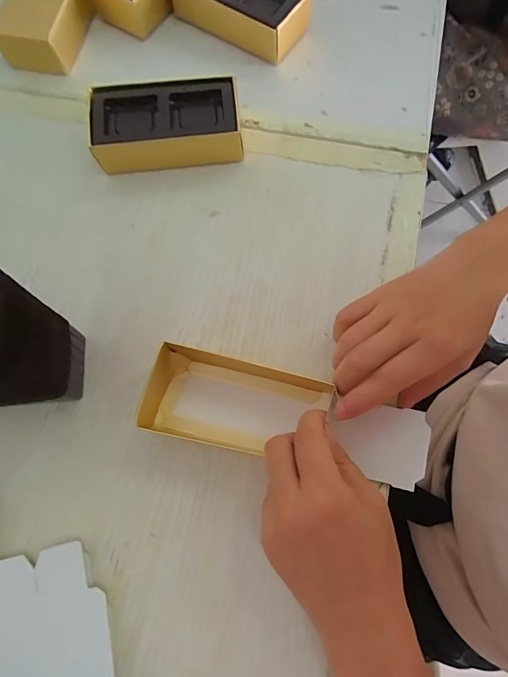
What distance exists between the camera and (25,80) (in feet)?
1.217

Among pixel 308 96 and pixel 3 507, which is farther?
pixel 308 96

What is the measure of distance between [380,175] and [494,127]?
0.481 metres

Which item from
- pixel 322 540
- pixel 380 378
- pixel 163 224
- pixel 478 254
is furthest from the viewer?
pixel 163 224

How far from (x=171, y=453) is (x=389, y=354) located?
156mm

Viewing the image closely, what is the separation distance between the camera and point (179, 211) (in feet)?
1.053

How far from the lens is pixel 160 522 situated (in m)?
0.249

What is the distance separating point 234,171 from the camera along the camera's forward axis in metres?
0.329

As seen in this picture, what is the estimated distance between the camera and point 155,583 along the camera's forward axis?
236 mm

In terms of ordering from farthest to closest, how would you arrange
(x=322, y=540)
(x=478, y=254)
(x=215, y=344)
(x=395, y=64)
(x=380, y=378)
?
(x=395, y=64) > (x=215, y=344) > (x=478, y=254) > (x=380, y=378) > (x=322, y=540)

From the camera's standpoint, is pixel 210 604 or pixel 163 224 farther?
pixel 163 224

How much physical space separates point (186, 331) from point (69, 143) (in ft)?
0.673

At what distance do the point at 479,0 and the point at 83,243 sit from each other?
0.736m

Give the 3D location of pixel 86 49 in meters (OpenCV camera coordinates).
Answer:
(-0.151, -0.262, 0.375)

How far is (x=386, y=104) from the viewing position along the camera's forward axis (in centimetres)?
34.0

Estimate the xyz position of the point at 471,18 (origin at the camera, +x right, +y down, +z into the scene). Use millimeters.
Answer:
(364, -532, 647)

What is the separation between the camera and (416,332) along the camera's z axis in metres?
0.218

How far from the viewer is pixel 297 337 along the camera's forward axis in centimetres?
28.0

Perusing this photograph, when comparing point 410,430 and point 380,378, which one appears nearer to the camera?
point 380,378

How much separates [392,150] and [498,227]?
11.9cm

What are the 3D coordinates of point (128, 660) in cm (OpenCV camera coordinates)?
(-7.3, 19.0, 22.4)

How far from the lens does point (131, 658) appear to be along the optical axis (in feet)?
0.734

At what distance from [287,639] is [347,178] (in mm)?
330
